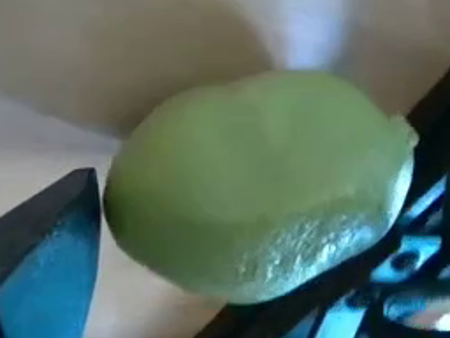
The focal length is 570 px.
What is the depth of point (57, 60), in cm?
13.3
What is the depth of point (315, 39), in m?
0.152
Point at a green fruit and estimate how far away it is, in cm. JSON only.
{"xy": [261, 183], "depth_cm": 10.7}
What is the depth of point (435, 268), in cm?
17.4
